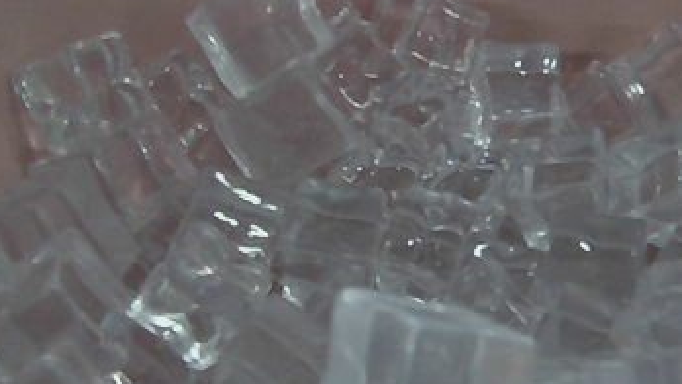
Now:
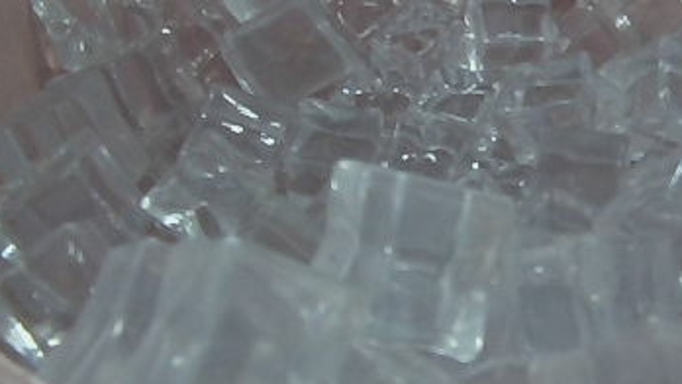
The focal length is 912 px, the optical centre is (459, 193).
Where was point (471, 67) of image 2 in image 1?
[477, 140]
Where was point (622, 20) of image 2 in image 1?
[634, 88]
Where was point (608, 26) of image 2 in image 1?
[620, 95]
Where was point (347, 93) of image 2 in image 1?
[347, 170]
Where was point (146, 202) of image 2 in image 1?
[133, 308]
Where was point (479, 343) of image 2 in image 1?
out of view
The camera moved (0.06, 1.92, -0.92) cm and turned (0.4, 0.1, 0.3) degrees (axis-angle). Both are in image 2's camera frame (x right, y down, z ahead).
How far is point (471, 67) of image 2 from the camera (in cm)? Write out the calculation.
Same point in image 1: (477, 140)
Lens distortion: small
Without the rotation = (477, 140) rotated by (-0.4, -0.1, -0.3) degrees = (475, 146)
Shift in y = 146 - 67 = 79 px
Pixels from centre = 146 - 193 = -47 px
Depth = (focal length × move down - pixels from centre × move ahead) / shift = (912 × 1.92 - (-47) × (-0.92)) / 79 = (1751.04 - 43.24) / 79 = 1707.8 / 79 = 21.6 cm
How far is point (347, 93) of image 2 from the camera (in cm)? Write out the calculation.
Same point in image 1: (347, 170)
Lens distortion: small
Without the rotation = (347, 170) rotated by (-0.4, -0.1, -0.3) degrees = (345, 177)
Shift in y = 177 - 93 = 84 px
Pixels from centre = 177 - 193 = -16 px
Depth = (focal length × move down - pixels from centre × move ahead) / shift = (912 × 1.92 - (-16) × (-0.92)) / 84 = (1751.04 - 14.72) / 84 = 1736.32 / 84 = 20.7 cm
